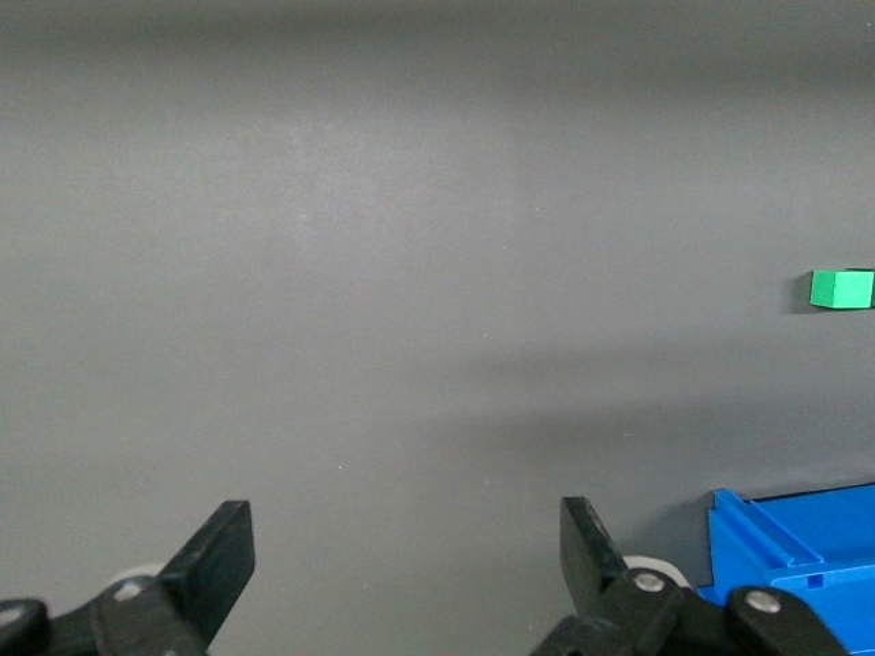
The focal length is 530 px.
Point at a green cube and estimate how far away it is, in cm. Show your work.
Position in the image: (837, 290)
Edges: (842, 271), (842, 308)
Span in the image = 308 - 271 = 37 px
Physical span ≈ 3.6 cm
Distance from the camera = focal length · physical span / span in the image = 530 · 3.6 / 37 = 51.6 cm
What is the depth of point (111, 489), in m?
0.57
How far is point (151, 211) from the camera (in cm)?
52.8
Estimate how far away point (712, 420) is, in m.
0.56
